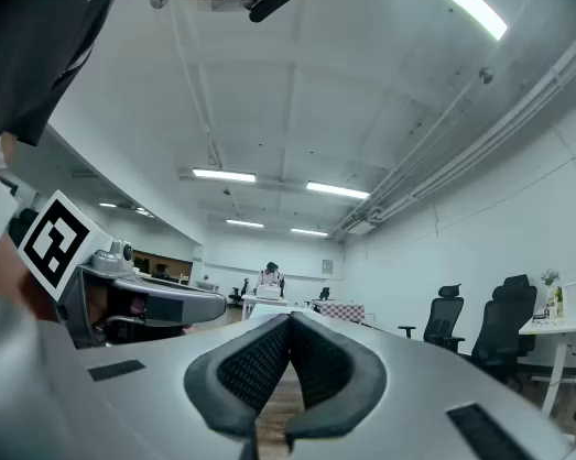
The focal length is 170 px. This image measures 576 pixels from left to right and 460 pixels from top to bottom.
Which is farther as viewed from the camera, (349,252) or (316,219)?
(349,252)

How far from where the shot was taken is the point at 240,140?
301.2 centimetres

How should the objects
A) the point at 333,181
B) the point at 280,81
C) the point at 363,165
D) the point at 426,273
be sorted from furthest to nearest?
the point at 333,181
the point at 363,165
the point at 426,273
the point at 280,81

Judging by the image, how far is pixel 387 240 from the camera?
393.5cm

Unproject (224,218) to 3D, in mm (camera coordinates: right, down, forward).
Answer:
(-2351, -429, 5906)

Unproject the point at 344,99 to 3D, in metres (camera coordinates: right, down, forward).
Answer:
(0.858, -2.025, 2.115)

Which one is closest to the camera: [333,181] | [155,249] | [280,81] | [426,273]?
[280,81]

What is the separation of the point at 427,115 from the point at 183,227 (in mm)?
6520

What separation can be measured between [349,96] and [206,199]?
4.678 m

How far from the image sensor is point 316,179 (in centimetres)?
389.3

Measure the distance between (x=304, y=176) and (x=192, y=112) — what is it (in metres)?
2.701

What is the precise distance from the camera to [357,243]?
18.175 feet

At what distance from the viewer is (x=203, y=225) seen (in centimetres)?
598.5

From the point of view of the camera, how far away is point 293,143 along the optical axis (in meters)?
3.019

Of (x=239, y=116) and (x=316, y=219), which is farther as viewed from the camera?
(x=316, y=219)

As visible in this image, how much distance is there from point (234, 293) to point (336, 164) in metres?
5.298

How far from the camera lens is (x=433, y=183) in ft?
7.015

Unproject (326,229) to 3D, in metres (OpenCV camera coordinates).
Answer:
(1.354, -0.021, 5.748)

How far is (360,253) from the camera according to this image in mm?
5232

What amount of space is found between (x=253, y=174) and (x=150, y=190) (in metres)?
2.471

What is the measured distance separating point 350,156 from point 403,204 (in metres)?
1.421

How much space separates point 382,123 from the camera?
2.344m

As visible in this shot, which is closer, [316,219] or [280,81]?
[280,81]
